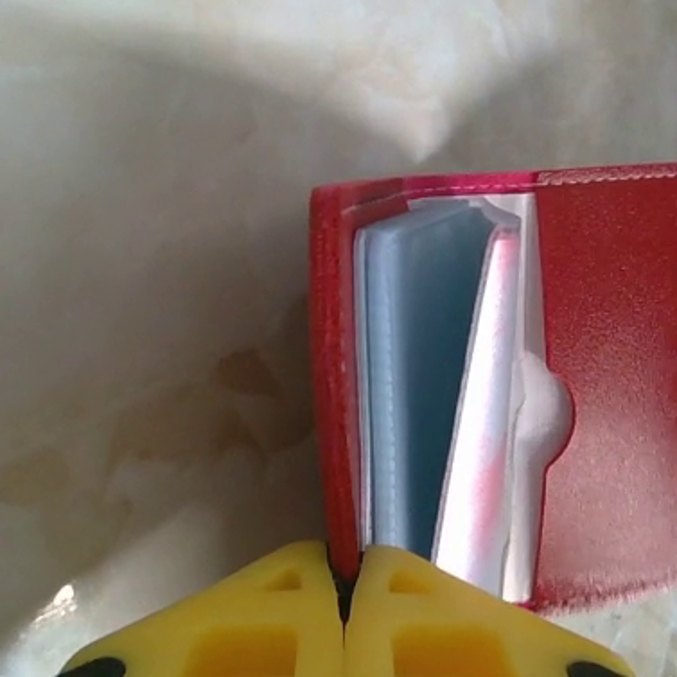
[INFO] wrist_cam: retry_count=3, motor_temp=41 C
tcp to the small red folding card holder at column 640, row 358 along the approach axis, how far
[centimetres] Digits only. 6.4
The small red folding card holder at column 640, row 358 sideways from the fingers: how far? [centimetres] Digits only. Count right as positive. 6.3
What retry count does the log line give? The log line gives a retry count of 3.
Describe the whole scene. A red holder with stitched edges and clear plastic sleeves inside lies on a pale, marbled surface with some brownish patches. Yellow gripper fingers reach in from the bottom edge of the photo, at the holder's lower edge. Bright light and soft shadows fall across the surface.
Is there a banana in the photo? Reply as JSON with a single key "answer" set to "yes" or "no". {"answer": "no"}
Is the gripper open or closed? The gripper looks closed, with its two yellow fingertips nearly touching each other.
